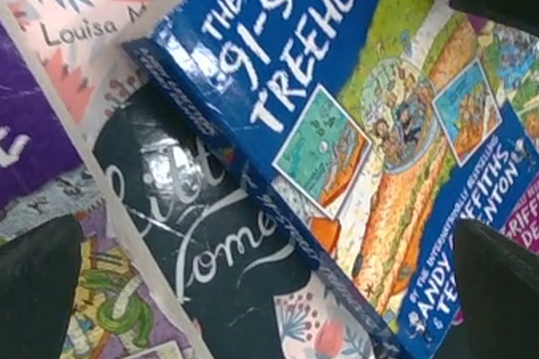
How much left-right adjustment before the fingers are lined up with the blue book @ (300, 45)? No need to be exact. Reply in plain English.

Close to 1 cm right.

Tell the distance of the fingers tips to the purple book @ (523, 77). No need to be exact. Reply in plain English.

The gap is 26 cm.

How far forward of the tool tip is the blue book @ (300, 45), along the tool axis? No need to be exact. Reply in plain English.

Approximately 10 cm.

